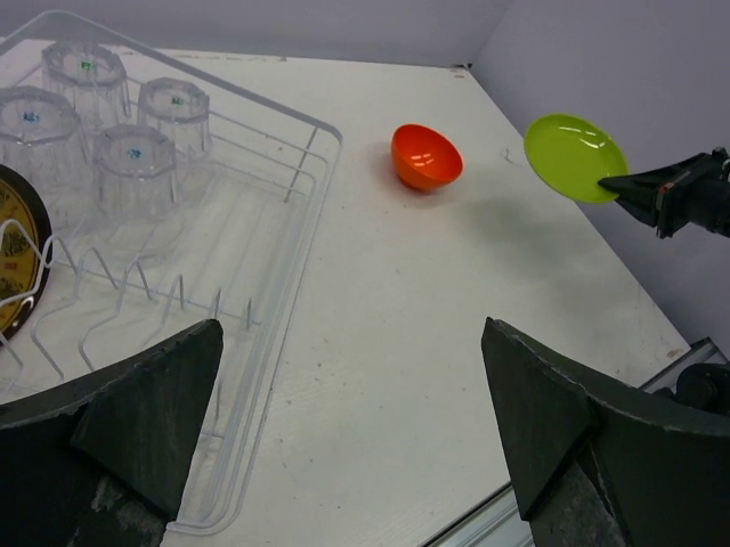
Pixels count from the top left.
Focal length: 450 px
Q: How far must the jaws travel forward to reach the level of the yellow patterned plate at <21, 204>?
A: 7.5 in from the fingertips.
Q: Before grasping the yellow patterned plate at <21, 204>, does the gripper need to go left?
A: Yep.
